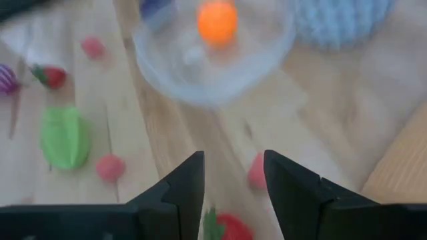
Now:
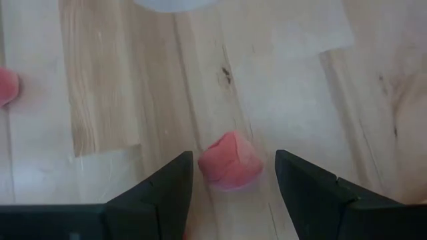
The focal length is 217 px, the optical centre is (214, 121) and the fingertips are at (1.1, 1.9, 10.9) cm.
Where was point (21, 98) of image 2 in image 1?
[125, 173]
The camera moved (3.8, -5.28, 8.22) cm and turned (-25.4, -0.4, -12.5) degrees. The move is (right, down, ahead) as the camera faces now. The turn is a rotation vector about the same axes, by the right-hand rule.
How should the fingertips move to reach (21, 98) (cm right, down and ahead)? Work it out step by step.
Same point in image 1: (125, 173)
Lens distortion: small
With the camera's turn undone = (125, 173) rotated by (25.4, 0.4, 12.5) degrees = (127, 55)
Parallax in x = 127 - 21 = 106 px
Pixels from centre = 127 - 214 = -87 px
Depth = (focal length × move right - pixels from centre × move ahead) / parallax = (217 × 3.8 - (-87) × 8.22) / 106 = (824.6 - (-715.14)) / 106 = 1539.74 / 106 = 14.5 cm
Right of the camera = (x - centre x) × depth / focal length = (21 - 214) × 14.5 / 217 = -12.9 cm
Down from the camera = (y - centre y) × depth / focal length = (98 - 121) × 14.5 / 217 = -1.5 cm
From the fingertips = (right, down, depth) - fingertips = (-12.9, -1.5, 14.5) - (1.1, 1.9, 10.9) = (-14.0, -3.4, 3.6) cm
If I closed now, would that point be between the fingertips? no
